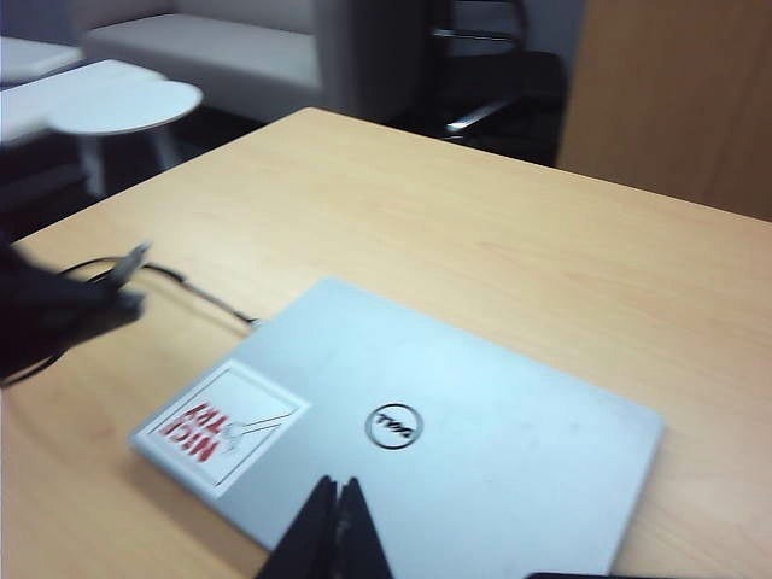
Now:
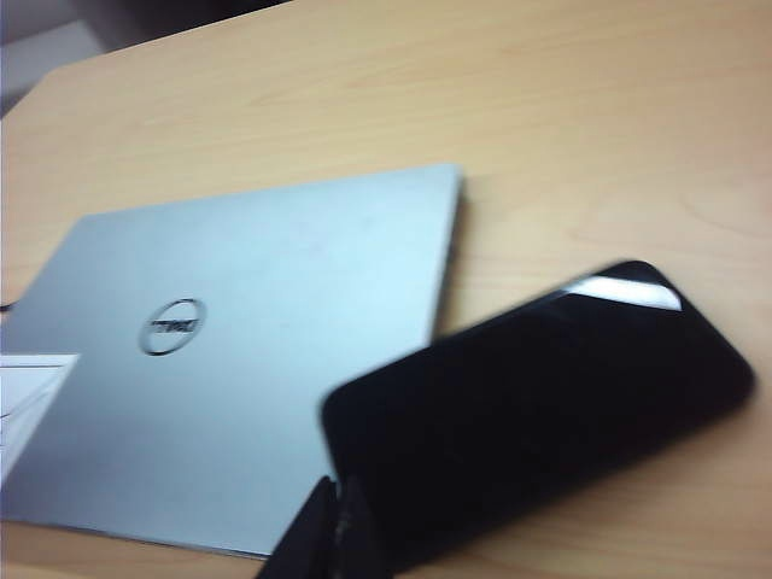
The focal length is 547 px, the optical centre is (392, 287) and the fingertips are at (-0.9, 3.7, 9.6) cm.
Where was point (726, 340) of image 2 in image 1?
out of view
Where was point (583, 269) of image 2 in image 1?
[746, 570]
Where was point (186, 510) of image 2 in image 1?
out of view
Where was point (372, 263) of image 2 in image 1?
[574, 469]
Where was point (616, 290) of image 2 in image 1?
out of view
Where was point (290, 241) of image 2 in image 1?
[506, 408]
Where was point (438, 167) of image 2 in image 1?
[647, 410]
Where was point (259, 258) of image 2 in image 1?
[477, 407]
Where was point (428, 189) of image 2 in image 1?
[635, 428]
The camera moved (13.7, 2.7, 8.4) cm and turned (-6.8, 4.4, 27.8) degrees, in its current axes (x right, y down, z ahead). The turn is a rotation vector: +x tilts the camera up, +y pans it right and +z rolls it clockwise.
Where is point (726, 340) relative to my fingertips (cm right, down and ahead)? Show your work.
Match in image 1: out of view, so can't triangulate
Estimated depth ≈ 21.9 cm
Right of the camera = (x - centre x) * depth / focal length = (726 - 392) * 21.9 / 547 = 13.4 cm
Down from the camera = (y - centre y) * depth / focal length = (340 - 287) * 21.9 / 547 = 2.1 cm
From the fingertips = (right, down, depth) - fingertips = (13.4, 2.1, 21.9) - (-0.9, 3.7, 9.6) = (14.3, -1.6, 12.3) cm
Between the fingers? no
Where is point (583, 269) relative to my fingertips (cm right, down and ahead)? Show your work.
Match in image 1: (746, 570)
Lens distortion: small
With the camera's turn undone = (746, 570) rotated by (6.8, -4.4, -27.8) degrees = (748, 315)
Parallax in x = 748 - 583 = 165 px
Pixels from centre = 748 - 392 = 356 px
Depth = (focal length * move right - pixels from centre * move ahead) / parallax = (547 * 13.7 - 356 * 8.4) / 165 = (7493.9 - 2990.4) / 165 = 4503.5 / 165 = 27.3 cm
Right of the camera = (x - centre x) * depth / focal length = (583 - 392) * 27.3 / 547 = 9.5 cm
Down from the camera = (y - centre y) * depth / focal length = (269 - 287) * 27.3 / 547 = -0.9 cm
From the fingertips = (right, down, depth) - fingertips = (9.5, -0.9, 27.3) - (-0.9, 3.7, 9.6) = (10.4, -4.6, 17.7) cm
Between the fingers? no
